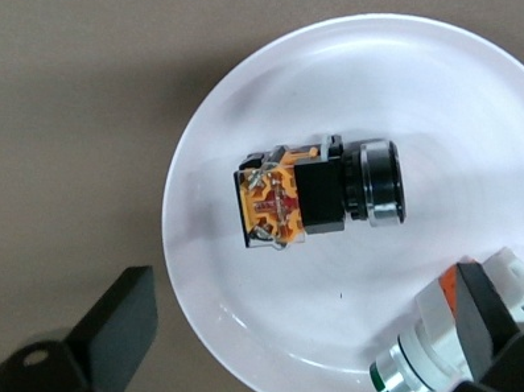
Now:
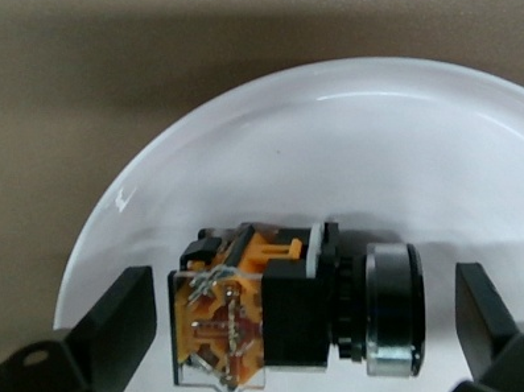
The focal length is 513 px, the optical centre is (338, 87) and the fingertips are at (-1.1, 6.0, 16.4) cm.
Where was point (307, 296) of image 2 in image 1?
[324, 175]
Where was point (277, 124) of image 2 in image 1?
[291, 73]
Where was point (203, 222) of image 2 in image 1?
[248, 151]
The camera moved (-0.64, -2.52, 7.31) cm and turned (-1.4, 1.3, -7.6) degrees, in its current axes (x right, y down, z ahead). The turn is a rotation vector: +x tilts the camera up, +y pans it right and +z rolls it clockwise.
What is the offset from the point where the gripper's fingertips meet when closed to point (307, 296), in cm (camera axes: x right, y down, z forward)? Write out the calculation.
In image 1: (324, 175)
Lens distortion: small
Without the rotation = (324, 175) rotated by (1.4, -1.3, 7.6) degrees = (302, 159)
Parallax in y = 159 - 296 = -137 px
Pixels from centre = 159 - 87 = 72 px
Depth = (focal length · move down - pixels from centre · move ahead) / parallax = (513 · (-2.52) - 72 · 7.31) / (-137) = (-1292.76 - 526.32) / (-137) = -1819.08 / (-137) = 13.3 cm
Right of the camera = (x - centre x) · depth / focal length = (307 - 338) · 13.3 / 513 = -0.8 cm
Down from the camera = (y - centre y) · depth / focal length = (296 - 87) · 13.3 / 513 = 5.4 cm
From the fingertips = (right, down, depth) - fingertips = (-0.8, 5.4, 13.3) - (-1.1, 6.0, 16.4) = (0.3, -0.6, -3.1) cm
Would the fingertips close on that exact spot? maybe
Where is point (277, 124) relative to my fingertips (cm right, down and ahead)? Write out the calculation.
In image 1: (291, 73)
Lens distortion: small
Without the rotation = (291, 73) rotated by (1.4, -1.3, 7.6) degrees = (282, 54)
Parallax in y = 54 - 124 = -70 px
Pixels from centre = 54 - 87 = -33 px
Depth = (focal length · move down - pixels from centre · move ahead) / parallax = (513 · (-2.52) - (-33) · 7.31) / (-70) = (-1292.76 - (-241.23)) / (-70) = -1051.53 / (-70) = 15.0 cm
Right of the camera = (x - centre x) · depth / focal length = (277 - 338) · 15.0 / 513 = -1.8 cm
Down from the camera = (y - centre y) · depth / focal length = (124 - 87) · 15.0 / 513 = 1.1 cm
From the fingertips = (right, down, depth) - fingertips = (-1.8, 1.1, 15.0) - (-1.1, 6.0, 16.4) = (-0.7, -4.9, -1.4) cm
Would the fingertips close on that exact spot? no
